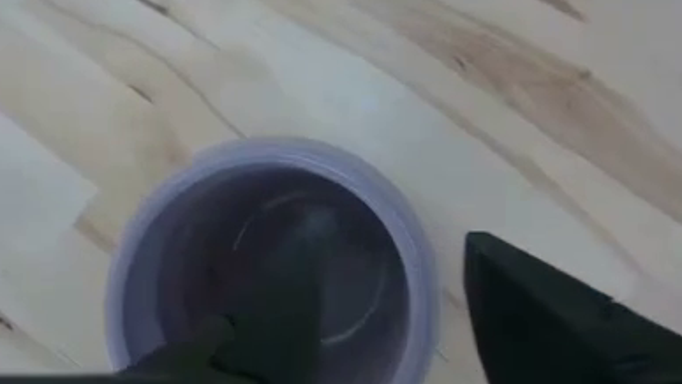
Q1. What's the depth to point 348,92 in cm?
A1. 24.6 centimeters

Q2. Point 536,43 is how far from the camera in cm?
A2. 24.1 centimeters

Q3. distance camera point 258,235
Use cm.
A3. 24.1 centimeters

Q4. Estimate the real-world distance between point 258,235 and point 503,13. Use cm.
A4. 14.2 centimeters

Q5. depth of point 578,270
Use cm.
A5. 23.8 centimeters

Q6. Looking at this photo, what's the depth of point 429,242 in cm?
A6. 24.2 centimeters

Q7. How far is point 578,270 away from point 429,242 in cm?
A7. 6.2 centimeters

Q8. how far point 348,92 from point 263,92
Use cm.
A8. 3.7 centimeters

